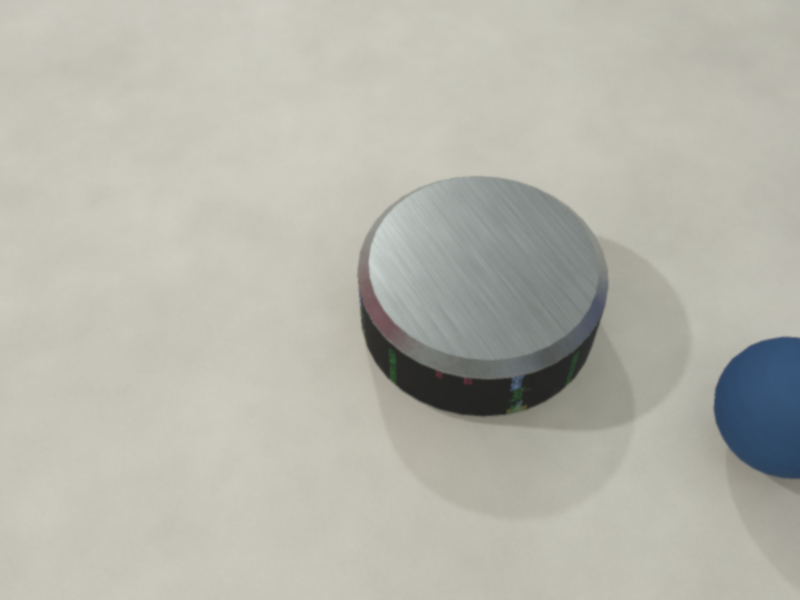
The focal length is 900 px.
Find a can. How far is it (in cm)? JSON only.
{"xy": [481, 295], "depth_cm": 29.5}
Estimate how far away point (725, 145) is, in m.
0.38
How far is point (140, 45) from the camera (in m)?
0.42
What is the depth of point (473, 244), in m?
0.31
